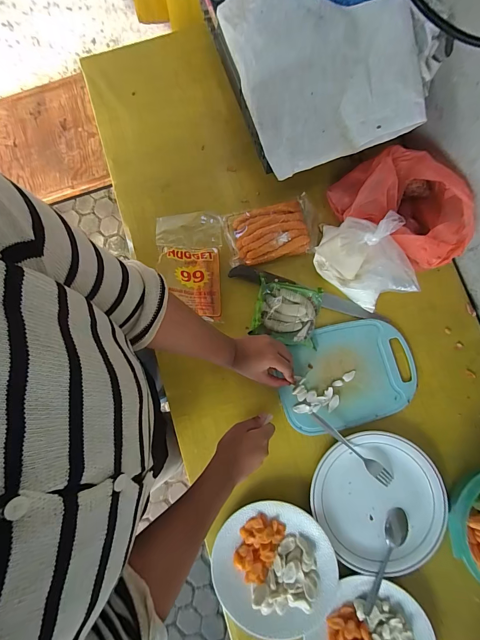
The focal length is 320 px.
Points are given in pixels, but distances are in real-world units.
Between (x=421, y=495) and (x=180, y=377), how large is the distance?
46.4cm

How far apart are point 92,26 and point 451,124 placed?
1.080 m

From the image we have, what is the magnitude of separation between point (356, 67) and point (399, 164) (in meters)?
0.170

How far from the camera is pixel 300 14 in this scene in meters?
0.518

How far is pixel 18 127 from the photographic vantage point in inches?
37.95

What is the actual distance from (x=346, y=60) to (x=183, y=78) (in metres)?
0.357

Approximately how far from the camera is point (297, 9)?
51.8cm

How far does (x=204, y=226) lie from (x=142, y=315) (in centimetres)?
31.8

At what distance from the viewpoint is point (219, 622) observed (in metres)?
1.208

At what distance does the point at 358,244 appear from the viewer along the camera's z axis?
1.738ft

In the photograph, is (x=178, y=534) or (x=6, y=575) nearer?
(x=6, y=575)

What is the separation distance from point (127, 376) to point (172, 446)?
55.8cm

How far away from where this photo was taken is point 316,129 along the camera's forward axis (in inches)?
21.20

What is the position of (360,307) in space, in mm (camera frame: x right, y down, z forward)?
(227, -24, 597)

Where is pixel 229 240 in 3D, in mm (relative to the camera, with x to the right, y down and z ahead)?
(-21, -154, 612)

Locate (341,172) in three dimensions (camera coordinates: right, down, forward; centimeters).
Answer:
(20.3, -29.6, 63.6)

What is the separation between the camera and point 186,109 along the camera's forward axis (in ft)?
2.246

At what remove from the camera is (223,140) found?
2.186 feet

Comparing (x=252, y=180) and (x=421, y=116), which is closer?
(x=421, y=116)

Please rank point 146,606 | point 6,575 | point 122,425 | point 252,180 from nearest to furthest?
point 6,575 → point 122,425 → point 146,606 → point 252,180

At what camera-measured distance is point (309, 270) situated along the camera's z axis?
2.018ft

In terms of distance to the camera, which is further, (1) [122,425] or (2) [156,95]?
(2) [156,95]

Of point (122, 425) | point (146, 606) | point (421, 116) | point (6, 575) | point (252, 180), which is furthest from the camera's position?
point (252, 180)
